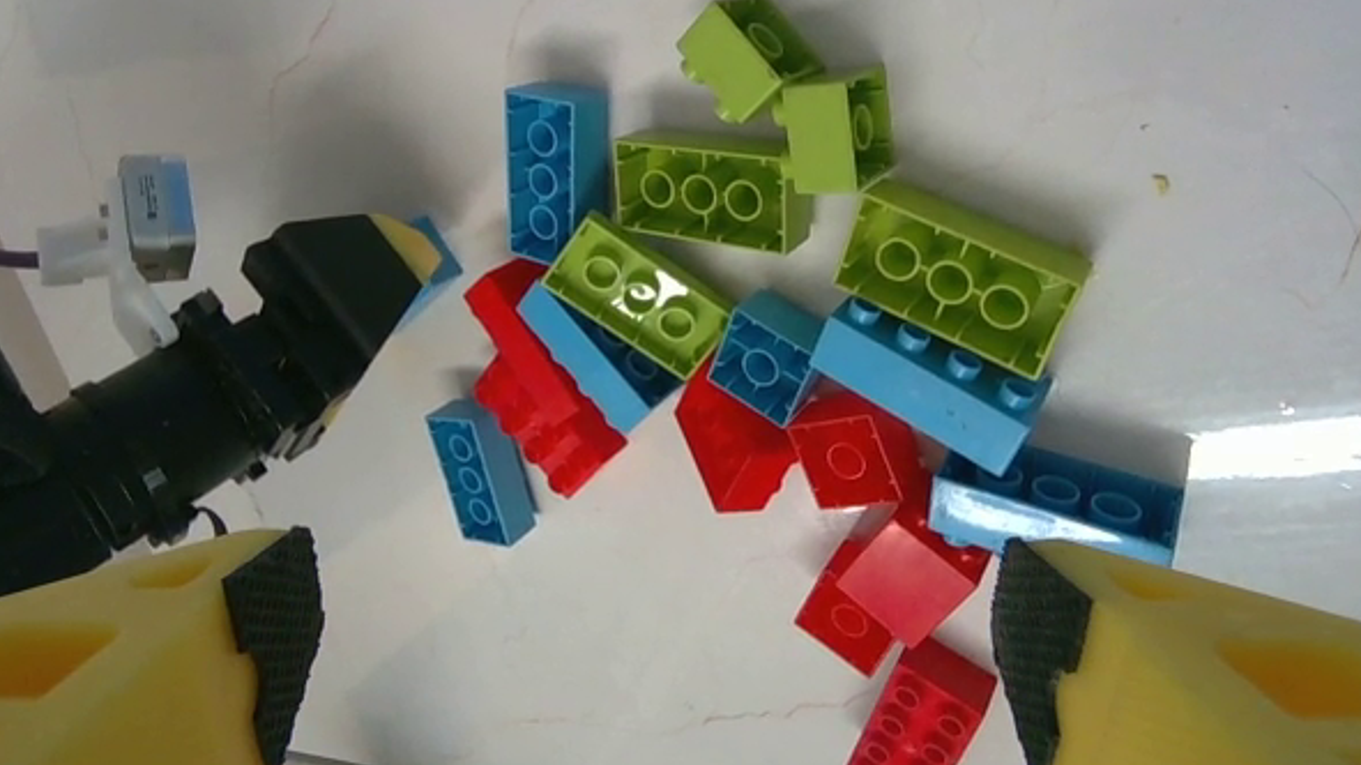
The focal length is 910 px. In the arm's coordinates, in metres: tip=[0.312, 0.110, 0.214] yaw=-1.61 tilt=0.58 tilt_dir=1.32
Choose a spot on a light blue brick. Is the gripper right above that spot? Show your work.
Light blue brick: at (1051, 494)
Where the gripper would land: (1048, 164)
Gap right in the picture ≈ 0.017 m
Gap up in the picture ≈ -0.094 m
Picture right, in the arm's axes = (cos(yaw), sin(yaw)) = (cos(-1.61), sin(-1.61)) = (-0.039, -0.999)
Picture up, in the arm's axes = (-sin(yaw), cos(yaw)) = (0.999, -0.039)
Move = gap right × picture right + gap up × picture up = 0.017 × (-0.039, -0.999) + (-0.094) × (0.999, -0.039) = (-0.095, -0.013) m
Target = tip + move = (0.312, 0.110) + (-0.095, -0.013) = (0.217, 0.097) m
Length of the move = √((-0.095)² + (-0.013)²) = 0.096 m
Lined up (within 0.02 m)? 0.096 ≥ 0.02, so no
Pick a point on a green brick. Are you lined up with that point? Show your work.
Green brick: at (938, 263)
Where the gripper would land: (1048, 164)
Gap right in the picture ≈ -0.022 m
Gap up in the picture ≈ -0.027 m
Picture right, in the arm's axes = (cos(yaw), sin(yaw)) = (cos(-1.61), sin(-1.61)) = (-0.039, -0.999)
Picture up, in the arm's axes = (-sin(yaw), cos(yaw)) = (0.999, -0.039)
Move = gap right × picture right + gap up × picture up = -0.022 × (-0.039, -0.999) + (-0.027) × (0.999, -0.039) = (-0.026, 0.023) m
Target = tip + move = (0.312, 0.110) + (-0.026, 0.023) = (0.286, 0.133) m
Length of the move = √((-0.026)² + 0.023²) = 0.035 m
Lined up (within 0.02 m)? 0.035 ≥ 0.02, so no
